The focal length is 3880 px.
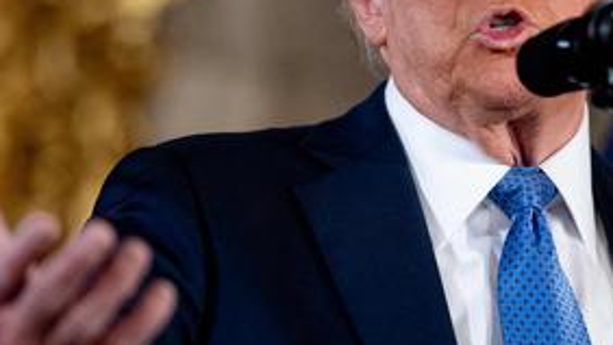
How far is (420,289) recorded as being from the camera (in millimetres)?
4381

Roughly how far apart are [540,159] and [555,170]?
88 mm

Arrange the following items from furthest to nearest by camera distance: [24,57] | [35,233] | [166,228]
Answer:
[24,57] > [166,228] > [35,233]

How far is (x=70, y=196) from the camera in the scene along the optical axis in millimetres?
9216

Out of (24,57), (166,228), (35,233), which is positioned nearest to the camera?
(35,233)

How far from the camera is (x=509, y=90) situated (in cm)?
475

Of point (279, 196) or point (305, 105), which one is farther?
point (305, 105)

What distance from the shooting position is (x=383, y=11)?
510cm

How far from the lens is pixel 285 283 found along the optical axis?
4.43m

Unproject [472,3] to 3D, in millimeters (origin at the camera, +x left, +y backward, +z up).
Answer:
(-207, -4828, 211)

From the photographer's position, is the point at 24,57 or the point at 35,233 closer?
the point at 35,233

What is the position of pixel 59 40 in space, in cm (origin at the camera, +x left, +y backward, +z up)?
(58, -922, 31)

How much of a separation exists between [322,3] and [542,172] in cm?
511

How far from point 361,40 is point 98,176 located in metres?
3.84

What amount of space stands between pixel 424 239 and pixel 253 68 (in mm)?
5193

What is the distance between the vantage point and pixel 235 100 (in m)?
9.63

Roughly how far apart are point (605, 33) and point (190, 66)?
5827mm

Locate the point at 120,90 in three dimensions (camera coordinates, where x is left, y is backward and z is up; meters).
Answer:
(0.44, -9.30, 0.20)

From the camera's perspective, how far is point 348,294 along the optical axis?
4419 millimetres

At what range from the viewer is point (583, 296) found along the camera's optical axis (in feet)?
15.4

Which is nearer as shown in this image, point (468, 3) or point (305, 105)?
point (468, 3)

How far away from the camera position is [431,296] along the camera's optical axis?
14.3ft

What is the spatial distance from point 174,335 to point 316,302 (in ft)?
0.73
